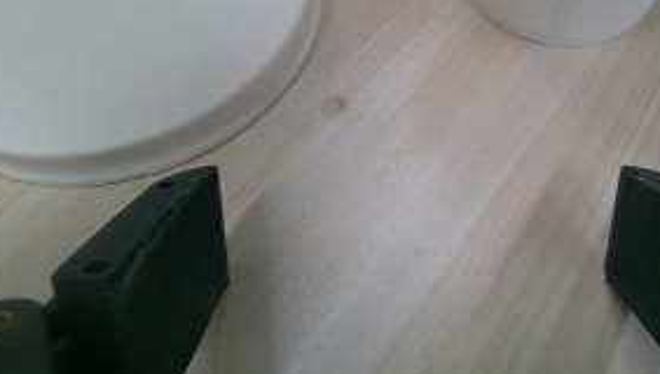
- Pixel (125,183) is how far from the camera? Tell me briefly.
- Pixel (125,183) lies at roughly 12 cm from the camera.
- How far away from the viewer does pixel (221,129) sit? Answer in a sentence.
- Seen from the camera, pixel (221,129) lies at a depth of 12 cm.
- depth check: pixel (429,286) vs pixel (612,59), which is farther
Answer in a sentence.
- Between pixel (612,59) and pixel (429,286), the one that lies farther from the camera is pixel (612,59).
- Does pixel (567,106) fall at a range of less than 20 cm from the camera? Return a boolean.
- True
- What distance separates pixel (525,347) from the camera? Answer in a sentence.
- Seen from the camera, pixel (525,347) lies at a depth of 10 cm.
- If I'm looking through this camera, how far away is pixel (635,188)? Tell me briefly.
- The image puts pixel (635,188) at a depth of 8 cm.
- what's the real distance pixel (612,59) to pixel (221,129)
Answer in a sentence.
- Measured point to point, pixel (612,59) and pixel (221,129) are 10 cm apart.
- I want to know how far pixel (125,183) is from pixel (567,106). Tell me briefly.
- Going straight from pixel (125,183) to pixel (567,106) covers 10 cm.
